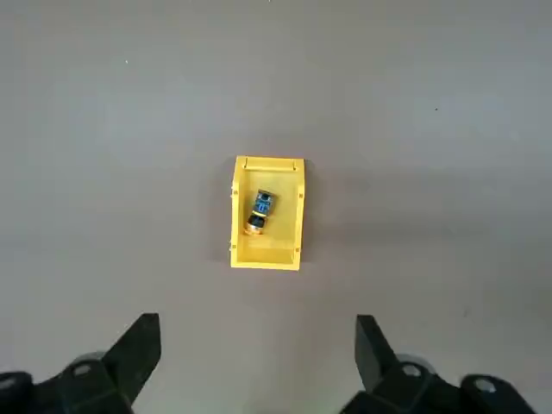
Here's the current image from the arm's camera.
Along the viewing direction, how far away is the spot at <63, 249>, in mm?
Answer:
approx. 617 mm
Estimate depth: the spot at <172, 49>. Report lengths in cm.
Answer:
approx. 55.1 cm
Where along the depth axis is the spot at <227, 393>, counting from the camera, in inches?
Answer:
approx. 26.8 in
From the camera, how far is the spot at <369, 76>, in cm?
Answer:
approx. 56.2 cm
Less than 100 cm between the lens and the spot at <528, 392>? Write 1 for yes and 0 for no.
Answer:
1
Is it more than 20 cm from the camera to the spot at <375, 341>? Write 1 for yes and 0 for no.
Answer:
0
